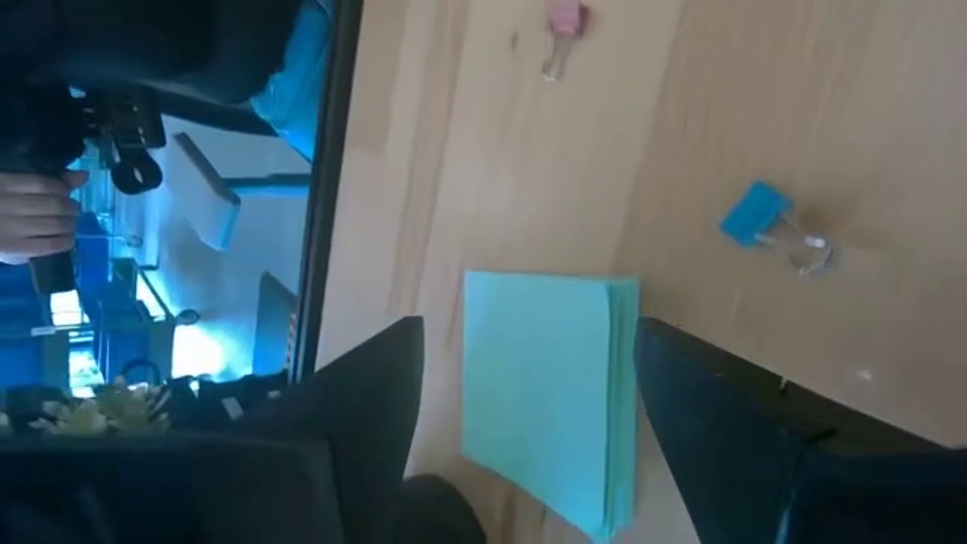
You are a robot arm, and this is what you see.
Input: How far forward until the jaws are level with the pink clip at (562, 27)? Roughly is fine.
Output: approx. 94 millimeters
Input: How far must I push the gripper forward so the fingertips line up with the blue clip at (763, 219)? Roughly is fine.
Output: approx. 24 millimeters
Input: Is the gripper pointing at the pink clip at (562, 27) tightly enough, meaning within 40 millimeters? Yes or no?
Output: no
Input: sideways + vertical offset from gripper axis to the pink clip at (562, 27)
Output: 18 millimeters right and 75 millimeters up
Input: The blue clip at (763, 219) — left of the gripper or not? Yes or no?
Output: no
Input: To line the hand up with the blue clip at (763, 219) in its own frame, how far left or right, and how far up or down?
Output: 61 millimeters right and 24 millimeters up
